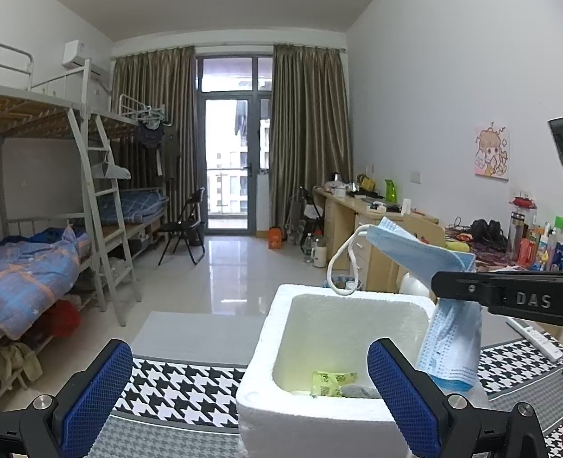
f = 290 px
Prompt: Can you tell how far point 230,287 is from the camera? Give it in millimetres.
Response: About 2396 millimetres.

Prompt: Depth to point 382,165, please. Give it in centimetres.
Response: About 287.3 centimetres.

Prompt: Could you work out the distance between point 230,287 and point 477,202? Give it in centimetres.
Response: About 203.3 centimetres.

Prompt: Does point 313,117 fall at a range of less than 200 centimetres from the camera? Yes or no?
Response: No.

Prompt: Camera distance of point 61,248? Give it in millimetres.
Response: About 1160 millimetres.

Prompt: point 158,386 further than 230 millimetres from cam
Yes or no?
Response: Yes.

